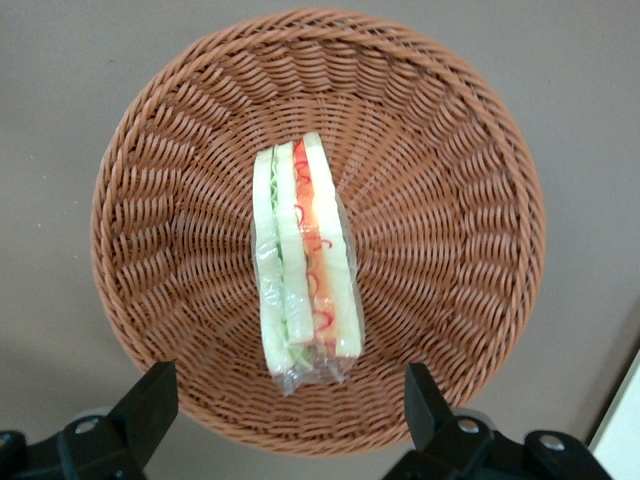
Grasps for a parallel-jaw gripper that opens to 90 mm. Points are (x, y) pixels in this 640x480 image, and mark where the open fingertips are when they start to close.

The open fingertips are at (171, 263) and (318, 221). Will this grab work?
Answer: No

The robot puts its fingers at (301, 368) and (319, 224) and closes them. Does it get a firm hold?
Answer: No

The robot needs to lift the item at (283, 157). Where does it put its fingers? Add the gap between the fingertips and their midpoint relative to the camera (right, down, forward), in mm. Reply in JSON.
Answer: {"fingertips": [[232, 314], [393, 270]], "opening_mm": 89, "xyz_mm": [-6, 25, 207]}

